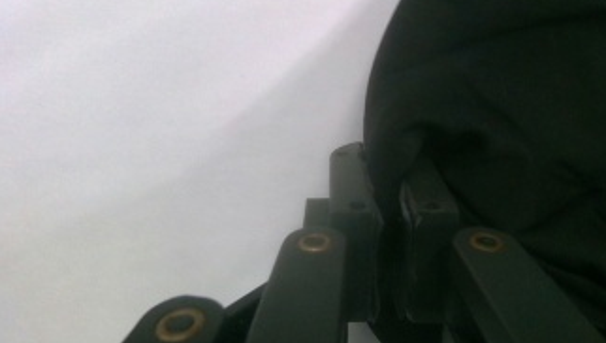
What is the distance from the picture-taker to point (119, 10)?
138 millimetres

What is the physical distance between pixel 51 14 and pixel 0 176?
0.176 feet

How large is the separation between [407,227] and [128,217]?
0.082m

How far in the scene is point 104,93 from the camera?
13.0 cm

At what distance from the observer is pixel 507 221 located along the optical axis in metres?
0.118

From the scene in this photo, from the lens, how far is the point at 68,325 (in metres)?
0.113

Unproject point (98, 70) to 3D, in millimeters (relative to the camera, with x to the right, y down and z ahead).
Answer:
(-64, -32, 132)

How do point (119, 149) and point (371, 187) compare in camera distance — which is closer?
point (371, 187)

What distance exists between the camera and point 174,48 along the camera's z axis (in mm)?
137

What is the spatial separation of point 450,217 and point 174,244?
81mm

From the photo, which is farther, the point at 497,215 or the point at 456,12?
the point at 456,12

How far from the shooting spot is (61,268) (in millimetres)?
116

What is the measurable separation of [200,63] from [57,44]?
44mm

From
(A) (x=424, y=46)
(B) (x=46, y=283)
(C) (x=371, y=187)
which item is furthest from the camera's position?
(A) (x=424, y=46)

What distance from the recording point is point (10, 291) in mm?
113

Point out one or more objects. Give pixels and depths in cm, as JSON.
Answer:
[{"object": "cloth", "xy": [578, 80], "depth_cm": 15.3}]

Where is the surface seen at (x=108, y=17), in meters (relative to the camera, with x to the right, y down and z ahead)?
(-0.064, -0.050, 0.137)

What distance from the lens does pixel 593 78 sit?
0.504 ft
